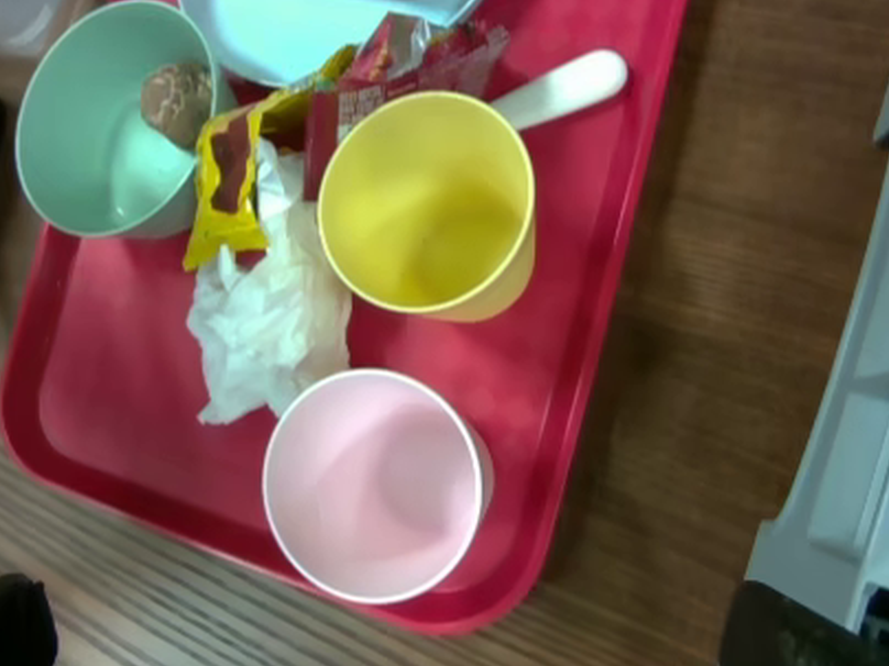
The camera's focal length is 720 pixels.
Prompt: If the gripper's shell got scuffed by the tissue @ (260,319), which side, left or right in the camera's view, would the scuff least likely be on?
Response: right

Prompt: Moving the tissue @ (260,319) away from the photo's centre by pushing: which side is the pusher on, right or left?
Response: right

